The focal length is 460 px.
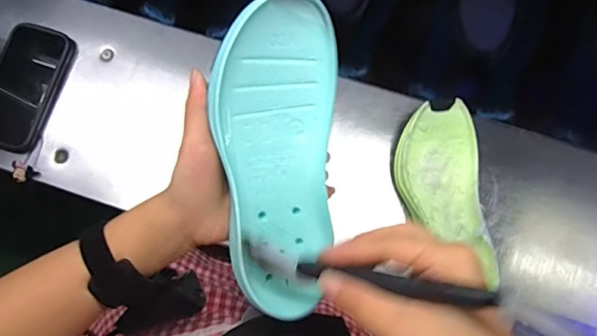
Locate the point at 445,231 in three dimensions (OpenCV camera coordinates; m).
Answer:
(0.160, 0.070, 0.514)

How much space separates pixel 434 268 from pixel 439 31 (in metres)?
0.473

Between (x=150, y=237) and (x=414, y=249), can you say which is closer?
(x=414, y=249)

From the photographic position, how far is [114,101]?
0.554 meters

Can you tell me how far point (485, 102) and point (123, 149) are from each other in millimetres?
476

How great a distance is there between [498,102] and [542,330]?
290 millimetres

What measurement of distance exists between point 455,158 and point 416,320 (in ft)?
1.079

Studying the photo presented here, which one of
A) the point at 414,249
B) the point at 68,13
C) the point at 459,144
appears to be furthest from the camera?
the point at 68,13

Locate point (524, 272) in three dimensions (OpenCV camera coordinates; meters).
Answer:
(0.250, 0.116, 0.522)

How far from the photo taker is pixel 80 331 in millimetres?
343

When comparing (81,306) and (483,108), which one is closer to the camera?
(81,306)

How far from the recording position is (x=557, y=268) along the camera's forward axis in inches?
20.72

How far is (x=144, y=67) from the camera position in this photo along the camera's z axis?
0.565 metres

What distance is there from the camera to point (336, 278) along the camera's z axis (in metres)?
0.259

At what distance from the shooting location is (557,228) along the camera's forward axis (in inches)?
21.17

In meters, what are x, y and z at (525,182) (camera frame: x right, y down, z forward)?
(0.263, 0.017, 0.548)

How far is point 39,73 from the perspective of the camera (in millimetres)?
562

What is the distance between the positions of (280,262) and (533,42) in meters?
0.492

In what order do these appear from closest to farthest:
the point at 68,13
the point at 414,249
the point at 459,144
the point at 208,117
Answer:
the point at 414,249 < the point at 208,117 < the point at 459,144 < the point at 68,13

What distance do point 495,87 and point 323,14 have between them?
39.7cm

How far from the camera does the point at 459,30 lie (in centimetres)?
62.5

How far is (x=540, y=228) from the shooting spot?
53.6 centimetres
